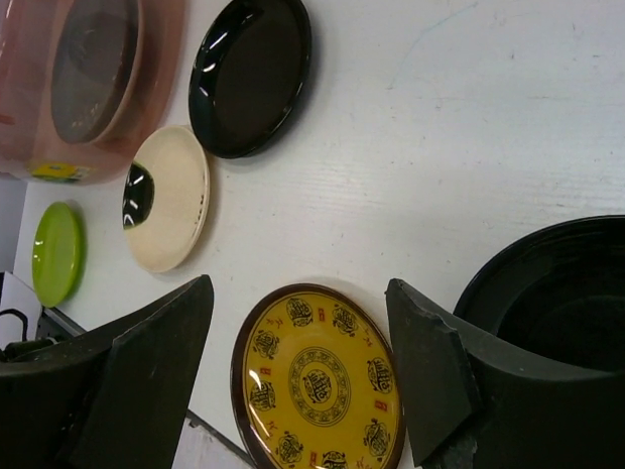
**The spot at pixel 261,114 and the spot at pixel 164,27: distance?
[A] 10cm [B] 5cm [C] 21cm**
C

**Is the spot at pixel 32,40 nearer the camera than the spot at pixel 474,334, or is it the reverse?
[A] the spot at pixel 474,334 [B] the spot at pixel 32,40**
A

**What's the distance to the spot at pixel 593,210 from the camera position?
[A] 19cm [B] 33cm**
A

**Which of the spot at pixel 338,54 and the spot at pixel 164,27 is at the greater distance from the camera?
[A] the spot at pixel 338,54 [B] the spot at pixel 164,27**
B

